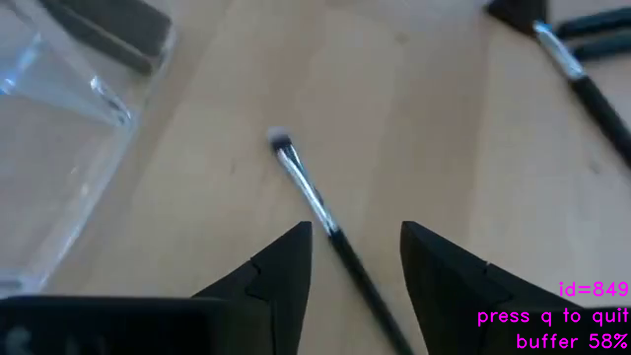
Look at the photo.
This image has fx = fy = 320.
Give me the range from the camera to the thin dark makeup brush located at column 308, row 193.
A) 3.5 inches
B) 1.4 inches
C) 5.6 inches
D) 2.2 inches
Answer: C)
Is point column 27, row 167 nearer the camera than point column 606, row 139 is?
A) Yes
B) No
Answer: A)
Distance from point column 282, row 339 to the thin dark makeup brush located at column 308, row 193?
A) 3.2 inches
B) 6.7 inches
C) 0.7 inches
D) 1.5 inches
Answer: A)
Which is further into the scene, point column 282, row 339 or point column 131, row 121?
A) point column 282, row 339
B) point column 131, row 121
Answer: B)
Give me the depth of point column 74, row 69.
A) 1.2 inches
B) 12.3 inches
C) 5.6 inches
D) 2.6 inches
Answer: C)
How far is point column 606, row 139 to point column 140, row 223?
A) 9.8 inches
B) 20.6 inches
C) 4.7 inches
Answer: A)
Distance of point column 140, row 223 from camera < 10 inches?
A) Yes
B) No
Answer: A)
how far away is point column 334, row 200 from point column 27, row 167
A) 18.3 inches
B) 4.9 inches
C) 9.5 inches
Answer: B)
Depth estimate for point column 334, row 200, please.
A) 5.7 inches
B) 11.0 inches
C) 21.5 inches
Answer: A)
